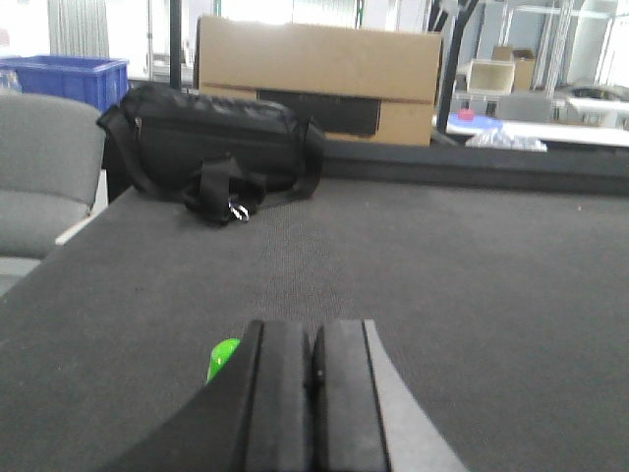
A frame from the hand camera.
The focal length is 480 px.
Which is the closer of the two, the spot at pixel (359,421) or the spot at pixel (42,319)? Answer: The spot at pixel (359,421)
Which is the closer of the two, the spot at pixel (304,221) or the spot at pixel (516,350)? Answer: The spot at pixel (516,350)
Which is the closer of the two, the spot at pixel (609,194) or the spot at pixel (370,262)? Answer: The spot at pixel (370,262)
